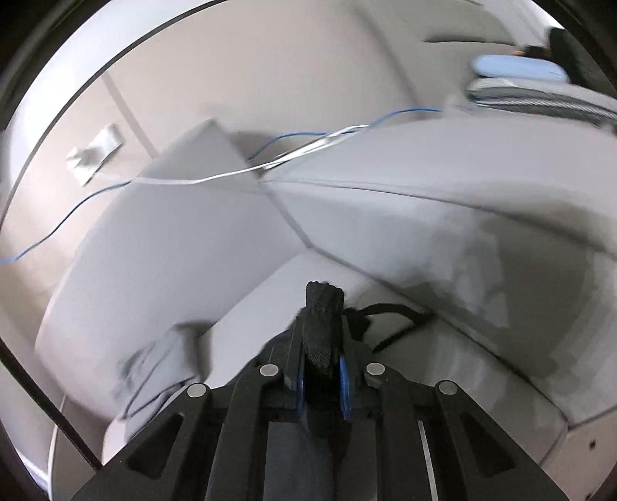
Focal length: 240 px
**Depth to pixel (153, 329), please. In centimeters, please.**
Somewhere near 48.5 cm.

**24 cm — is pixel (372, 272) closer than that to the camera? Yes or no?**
No

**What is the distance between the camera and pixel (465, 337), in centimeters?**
21.7 cm from the camera.

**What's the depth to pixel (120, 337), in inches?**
Close to 17.8 in.

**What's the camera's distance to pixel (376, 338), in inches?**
Roughly 11.1 in.

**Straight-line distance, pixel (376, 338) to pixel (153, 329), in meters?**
Looks like 0.530 m.

